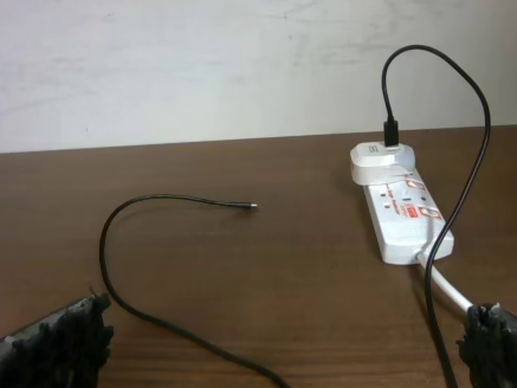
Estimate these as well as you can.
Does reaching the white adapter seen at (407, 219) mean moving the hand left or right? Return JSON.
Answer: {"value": "right"}
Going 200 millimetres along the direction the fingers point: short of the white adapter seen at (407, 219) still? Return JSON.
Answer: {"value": true}
